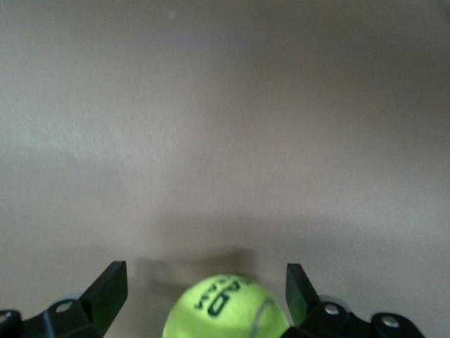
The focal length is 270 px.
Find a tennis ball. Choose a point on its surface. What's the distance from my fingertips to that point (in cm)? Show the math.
Where the fingertips would meet: at (208, 269), depth ≈ 16.4 cm
Tennis ball: at (223, 306), depth ≈ 12.7 cm
Ahead = object depth − fingertip depth = 12.7 − 16.4 = -3.7 cm
Right of the fingertips ≈ 0.9 cm
Down from the fingertips ≈ 0.4 cm
Straight-line distance = √(ahead² + right² + down²) = √((-3.7)² + 0.9² + 0.4²) = 3.8 cm
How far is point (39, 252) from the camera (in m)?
0.165
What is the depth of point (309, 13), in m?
0.194
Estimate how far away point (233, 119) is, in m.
0.182
